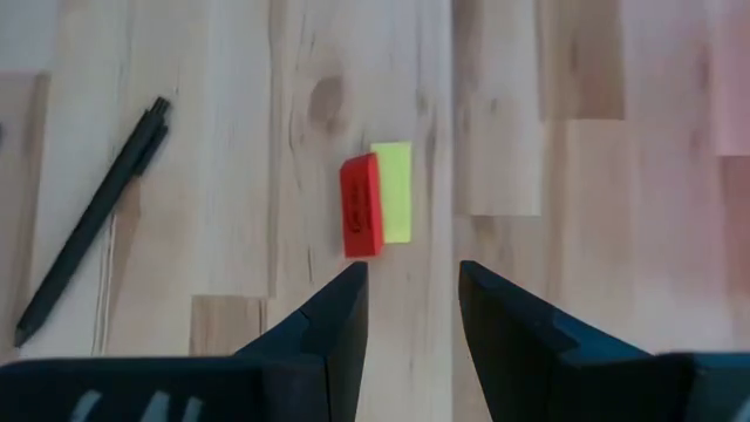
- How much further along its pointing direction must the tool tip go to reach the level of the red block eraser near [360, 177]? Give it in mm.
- 80 millimeters.
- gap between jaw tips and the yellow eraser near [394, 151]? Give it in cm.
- 9.5 centimeters.
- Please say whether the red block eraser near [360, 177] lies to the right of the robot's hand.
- No.
